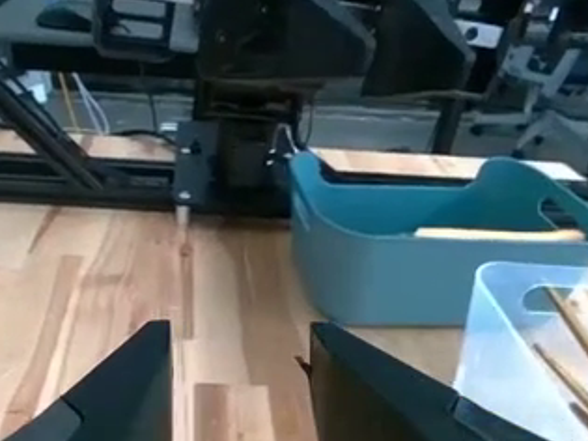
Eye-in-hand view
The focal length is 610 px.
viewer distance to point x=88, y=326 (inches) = 15.1
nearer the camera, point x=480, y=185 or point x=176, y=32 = point x=176, y=32
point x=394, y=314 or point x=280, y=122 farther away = point x=280, y=122
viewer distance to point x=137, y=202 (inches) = 21.0
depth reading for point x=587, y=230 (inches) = 18.0
